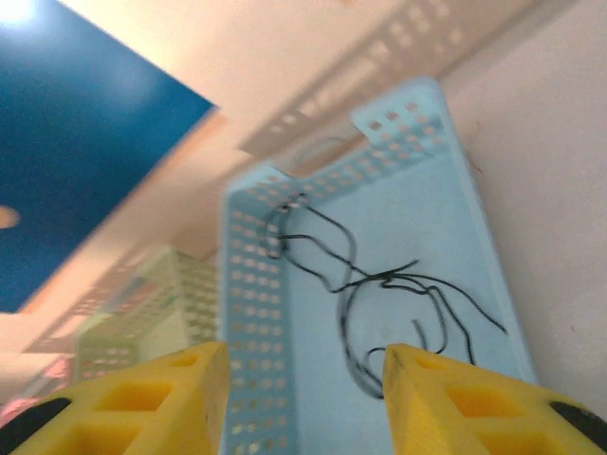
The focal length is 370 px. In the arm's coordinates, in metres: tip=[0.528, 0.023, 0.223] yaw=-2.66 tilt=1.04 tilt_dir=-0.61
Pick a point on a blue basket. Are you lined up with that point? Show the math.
Blue basket: pixel (251, 314)
Where the gripper would land if lowered vertically: (497, 378)
Offset right in the image ~ -0.178 m
Offset up in the image ~ 0.053 m
Image right, in the arm's axes = (cos(yaw), sin(yaw)) = (cos(-2.66), sin(-2.66)) = (-0.886, -0.463)
Image up, in the arm's axes = (-sin(yaw), cos(yaw)) = (0.463, -0.886)
Move = offset right * image right + offset up * image up = -0.178 * (-0.886, -0.463) + 0.053 * (0.463, -0.886) = (0.182, 0.035) m
Target = tip + move = (0.528, 0.023) + (0.182, 0.035) = (0.710, 0.058) m
Distance to move = sqrt(0.182**2 + 0.035**2) = 0.185 m
Lined up (within 0.02 m)? 0.185 >= 0.02, so no
